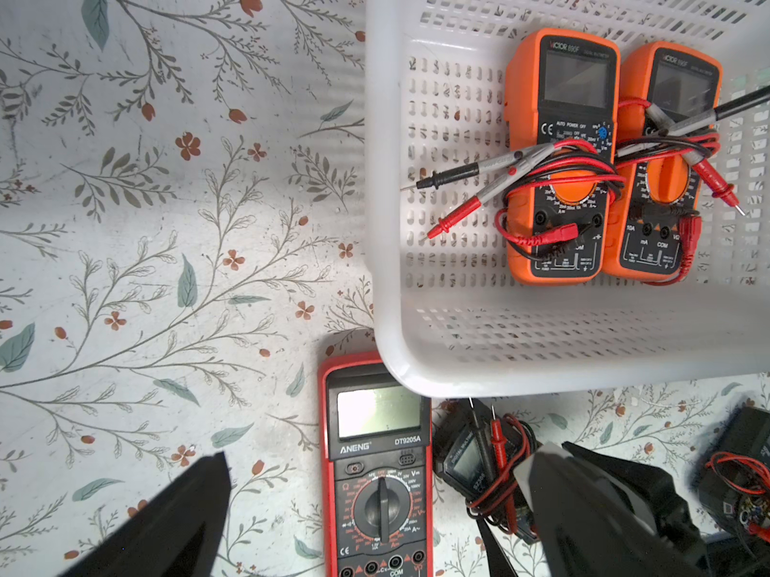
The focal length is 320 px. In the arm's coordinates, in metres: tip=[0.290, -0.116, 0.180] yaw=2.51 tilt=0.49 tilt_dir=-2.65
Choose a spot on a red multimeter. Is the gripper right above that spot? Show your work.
Red multimeter: pixel (376, 475)
Going straight down, the gripper lands at: (328, 349)
Offset right in the image: about 0.032 m
Offset up in the image: about -0.086 m
Image right, in the arm's axes = (cos(yaw), sin(yaw)) = (cos(2.51), sin(2.51)) = (-0.807, 0.590)
Image up, in the arm's axes = (-sin(yaw), cos(yaw)) = (-0.590, -0.807)
Move = offset right * image right + offset up * image up = 0.032 * (-0.807, 0.590) + (-0.086) * (-0.590, -0.807) = (0.025, 0.088) m
New position = tip + move = (0.290, -0.116) + (0.025, 0.088) = (0.315, -0.028) m
Length of the move = sqrt(0.025^2 + 0.088^2) = 0.091 m
Lined up (within 0.02 m)? 0.091 >= 0.02, so no
